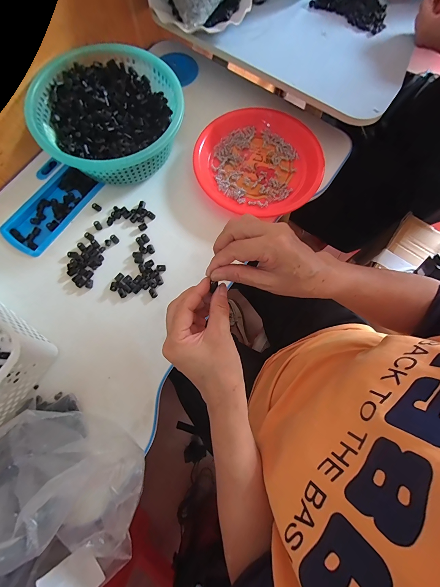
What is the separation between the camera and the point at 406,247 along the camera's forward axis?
0.668 meters

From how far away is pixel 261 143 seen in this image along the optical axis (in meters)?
0.507

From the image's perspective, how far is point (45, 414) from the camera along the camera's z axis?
0.280m

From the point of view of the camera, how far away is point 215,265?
262mm

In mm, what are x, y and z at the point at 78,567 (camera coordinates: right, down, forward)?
(-173, 335, 319)

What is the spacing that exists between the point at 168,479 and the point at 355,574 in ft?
3.261

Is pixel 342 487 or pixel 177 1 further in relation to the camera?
pixel 177 1

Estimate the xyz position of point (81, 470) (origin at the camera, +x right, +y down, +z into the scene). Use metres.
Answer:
(-0.148, 0.189, 0.277)

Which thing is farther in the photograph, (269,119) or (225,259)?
(269,119)

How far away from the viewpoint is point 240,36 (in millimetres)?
482

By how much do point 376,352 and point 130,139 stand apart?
0.511 m

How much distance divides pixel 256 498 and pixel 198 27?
0.717 metres

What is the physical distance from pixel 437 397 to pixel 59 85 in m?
0.679

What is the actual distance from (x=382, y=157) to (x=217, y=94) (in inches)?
18.92

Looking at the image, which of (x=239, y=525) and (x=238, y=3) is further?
(x=238, y=3)

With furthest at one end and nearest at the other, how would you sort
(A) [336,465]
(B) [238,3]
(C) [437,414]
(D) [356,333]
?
(B) [238,3], (D) [356,333], (A) [336,465], (C) [437,414]

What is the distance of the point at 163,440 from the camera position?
3.415 feet

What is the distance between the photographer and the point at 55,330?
16.37 inches

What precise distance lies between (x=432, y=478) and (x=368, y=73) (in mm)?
637

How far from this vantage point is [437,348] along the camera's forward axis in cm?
23.5

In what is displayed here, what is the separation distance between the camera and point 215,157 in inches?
19.47

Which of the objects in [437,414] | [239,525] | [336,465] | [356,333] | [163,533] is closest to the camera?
[437,414]

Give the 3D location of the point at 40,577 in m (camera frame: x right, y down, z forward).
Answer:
(-0.212, 0.336, 0.308)
